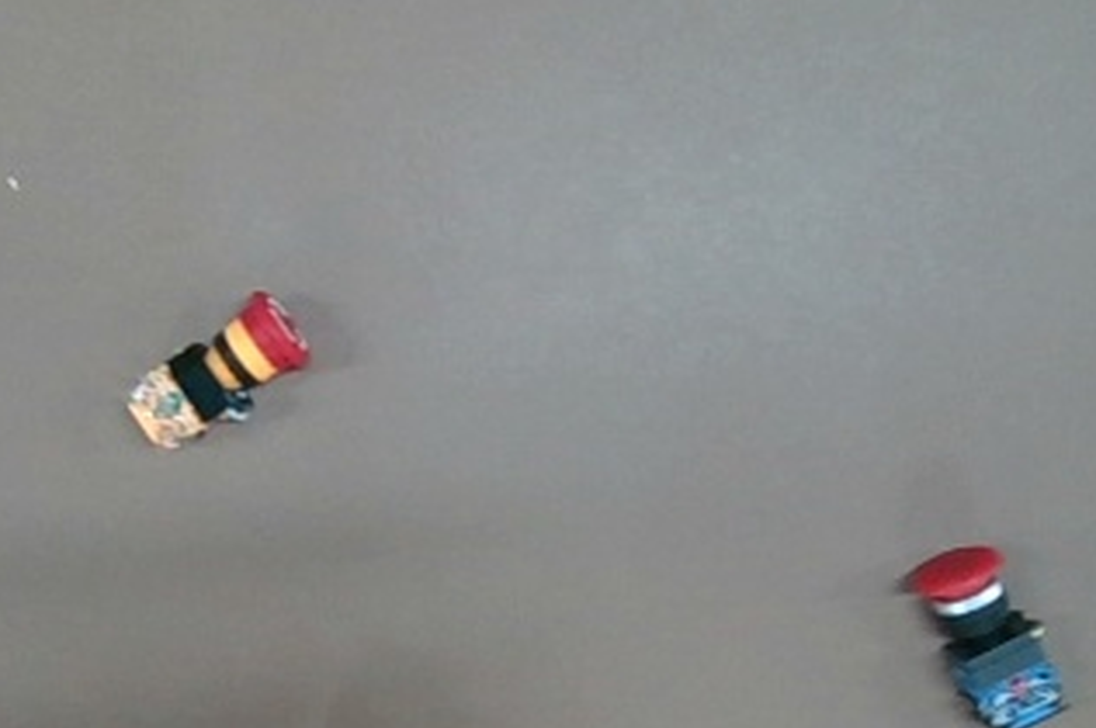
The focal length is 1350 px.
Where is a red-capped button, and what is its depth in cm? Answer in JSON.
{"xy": [955, 573], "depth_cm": 57.1}
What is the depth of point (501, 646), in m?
0.611
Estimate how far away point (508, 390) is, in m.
0.596
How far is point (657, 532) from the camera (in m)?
0.600
